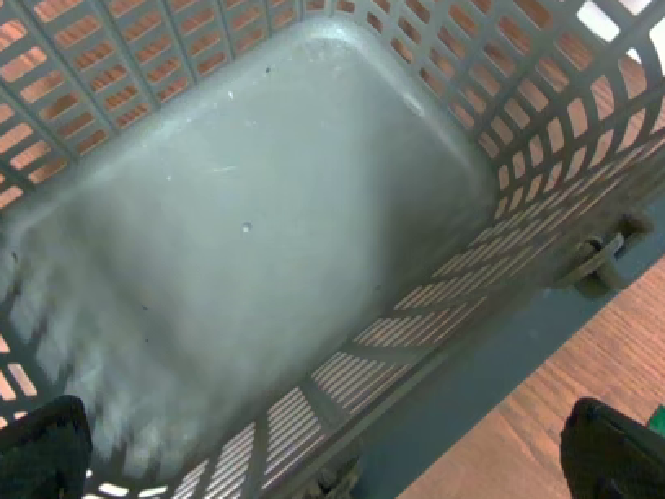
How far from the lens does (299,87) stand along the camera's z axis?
0.428 m

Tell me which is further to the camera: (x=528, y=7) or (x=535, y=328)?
(x=528, y=7)

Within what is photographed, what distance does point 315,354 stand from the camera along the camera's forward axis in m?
0.388

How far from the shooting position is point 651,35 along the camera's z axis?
28.1 cm

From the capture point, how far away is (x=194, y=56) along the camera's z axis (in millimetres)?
376

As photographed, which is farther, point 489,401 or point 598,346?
point 598,346

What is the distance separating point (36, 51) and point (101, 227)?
134 millimetres

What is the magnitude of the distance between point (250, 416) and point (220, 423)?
21 millimetres

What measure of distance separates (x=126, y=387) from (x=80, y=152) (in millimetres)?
174

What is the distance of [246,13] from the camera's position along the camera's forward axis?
384 millimetres

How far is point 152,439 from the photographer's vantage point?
1.209ft

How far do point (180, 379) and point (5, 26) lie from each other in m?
0.245

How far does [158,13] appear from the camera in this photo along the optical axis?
1.058ft

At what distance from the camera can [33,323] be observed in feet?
1.240

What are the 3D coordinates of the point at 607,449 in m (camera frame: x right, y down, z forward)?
(0.041, 0.030, 0.081)

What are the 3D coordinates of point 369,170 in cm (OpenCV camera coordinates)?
(2.9, -6.3, 42.0)

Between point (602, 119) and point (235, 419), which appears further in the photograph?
point (235, 419)
